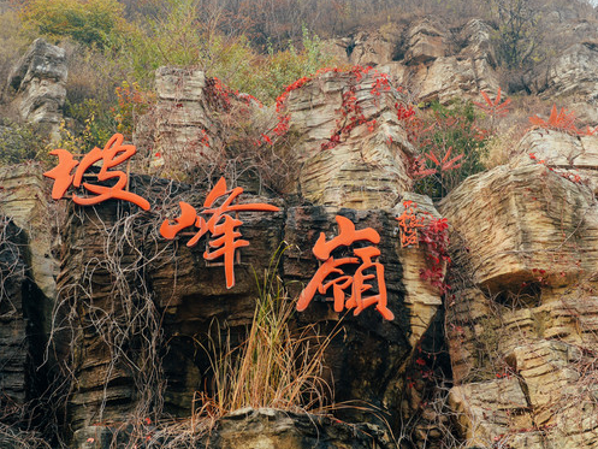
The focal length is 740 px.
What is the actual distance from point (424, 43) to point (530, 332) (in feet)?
35.3

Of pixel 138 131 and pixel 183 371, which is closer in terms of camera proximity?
pixel 183 371

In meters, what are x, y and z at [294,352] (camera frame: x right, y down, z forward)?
(-0.04, 1.00, 5.87)

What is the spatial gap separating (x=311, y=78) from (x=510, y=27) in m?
10.9

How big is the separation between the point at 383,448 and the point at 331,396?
0.57m

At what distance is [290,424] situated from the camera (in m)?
5.23

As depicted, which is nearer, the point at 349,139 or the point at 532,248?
the point at 532,248

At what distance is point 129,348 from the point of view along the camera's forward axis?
19.3 feet

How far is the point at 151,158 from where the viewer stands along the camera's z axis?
7.91m

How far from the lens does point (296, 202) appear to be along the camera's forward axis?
7.67 m

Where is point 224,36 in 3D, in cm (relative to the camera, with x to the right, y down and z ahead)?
(-150, -377, 1457)

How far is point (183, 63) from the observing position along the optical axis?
10601mm

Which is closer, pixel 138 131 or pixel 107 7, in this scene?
pixel 138 131

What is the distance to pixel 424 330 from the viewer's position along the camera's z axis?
21.0 feet

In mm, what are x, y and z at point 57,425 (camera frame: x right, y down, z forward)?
(-1973, 1639, 5950)

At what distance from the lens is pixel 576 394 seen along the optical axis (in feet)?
18.6

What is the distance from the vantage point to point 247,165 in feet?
26.8

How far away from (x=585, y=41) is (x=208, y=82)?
11735mm

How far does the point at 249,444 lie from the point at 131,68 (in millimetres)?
8276

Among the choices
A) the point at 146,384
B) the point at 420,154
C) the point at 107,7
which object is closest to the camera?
the point at 146,384

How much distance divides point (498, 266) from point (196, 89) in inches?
150

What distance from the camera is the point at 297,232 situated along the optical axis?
20.6 ft

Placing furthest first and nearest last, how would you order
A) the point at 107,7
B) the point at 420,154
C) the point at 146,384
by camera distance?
the point at 107,7, the point at 420,154, the point at 146,384
